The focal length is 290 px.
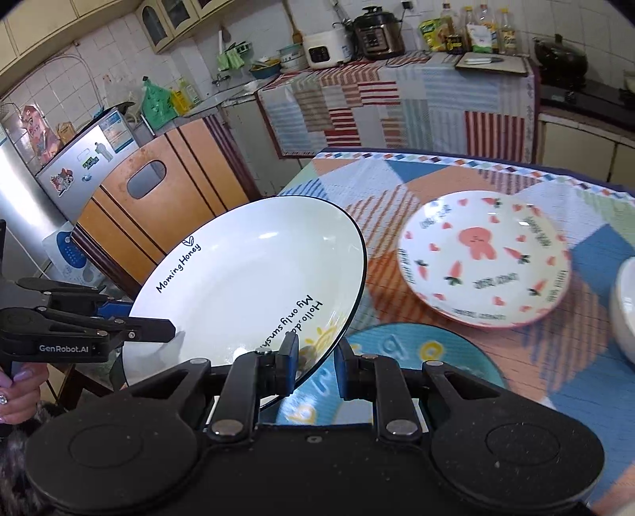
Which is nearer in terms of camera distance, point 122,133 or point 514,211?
point 514,211

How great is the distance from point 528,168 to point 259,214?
43.7 centimetres

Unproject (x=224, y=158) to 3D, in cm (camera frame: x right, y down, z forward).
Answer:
(-19.5, -26.1, 60.2)

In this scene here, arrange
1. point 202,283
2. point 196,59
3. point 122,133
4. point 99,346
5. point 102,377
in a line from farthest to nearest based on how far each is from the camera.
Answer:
point 196,59, point 102,377, point 122,133, point 202,283, point 99,346

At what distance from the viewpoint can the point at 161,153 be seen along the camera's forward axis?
0.53m

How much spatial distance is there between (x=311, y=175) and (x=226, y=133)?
9.06 inches

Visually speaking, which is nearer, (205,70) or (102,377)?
(102,377)

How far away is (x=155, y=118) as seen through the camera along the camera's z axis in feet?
5.88

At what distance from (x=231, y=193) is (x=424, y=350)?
55.1cm

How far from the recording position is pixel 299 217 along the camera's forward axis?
0.22 meters

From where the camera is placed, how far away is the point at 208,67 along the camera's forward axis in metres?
1.80

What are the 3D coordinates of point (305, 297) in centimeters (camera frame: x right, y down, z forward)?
(-0.4, 1.3, 18.5)

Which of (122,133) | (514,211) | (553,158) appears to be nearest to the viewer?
(514,211)

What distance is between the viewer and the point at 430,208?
1.109ft

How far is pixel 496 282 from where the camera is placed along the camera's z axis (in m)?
0.27

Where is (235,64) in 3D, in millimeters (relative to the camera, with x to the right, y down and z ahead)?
(-510, -1412, 1552)

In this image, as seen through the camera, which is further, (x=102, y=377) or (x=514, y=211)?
(x=102, y=377)

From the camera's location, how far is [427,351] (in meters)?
0.24

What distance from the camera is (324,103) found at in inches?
48.20

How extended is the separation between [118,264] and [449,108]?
1.19 metres

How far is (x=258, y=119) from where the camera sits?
1.51m

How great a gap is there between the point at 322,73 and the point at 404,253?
1.29 m

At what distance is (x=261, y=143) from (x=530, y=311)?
68.64 inches
